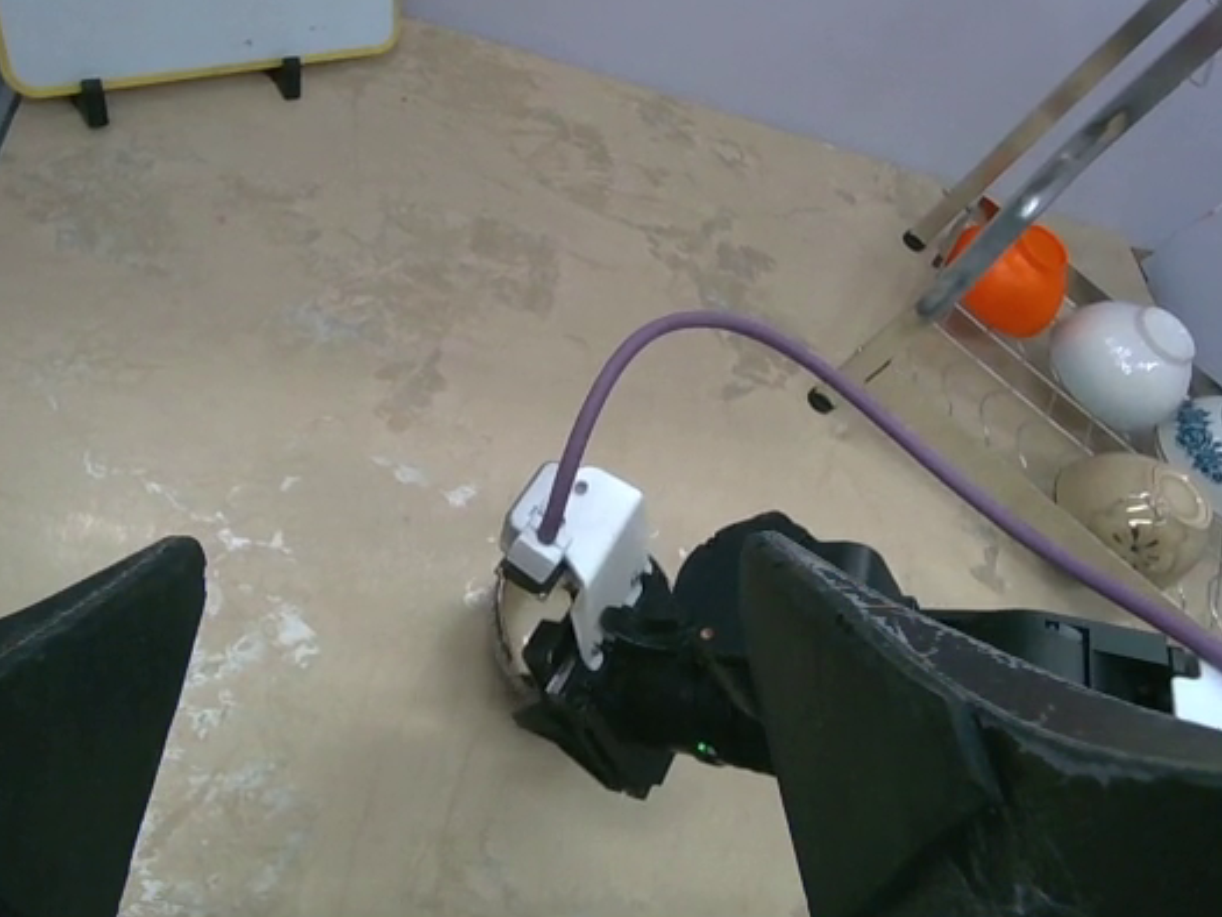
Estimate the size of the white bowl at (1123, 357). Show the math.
Real size: about 11.2 cm
Opposite edges: (1078, 310), (1176, 408)
Size in the image = sqrt((1176 - 1078)^2 + (408 - 310)^2) = 139 px
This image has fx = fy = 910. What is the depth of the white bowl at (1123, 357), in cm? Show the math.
Distance from the camera = focal length * real size / size in the image = 910 * 11.2 / 139 = 73.3 cm
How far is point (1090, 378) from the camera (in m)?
0.752
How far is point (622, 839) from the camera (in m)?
0.505
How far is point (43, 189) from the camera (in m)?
0.585
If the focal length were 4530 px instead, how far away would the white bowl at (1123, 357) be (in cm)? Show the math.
Distance from the camera = focal length * real size / size in the image = 4530 * 11.2 / 139 = 365.0 cm
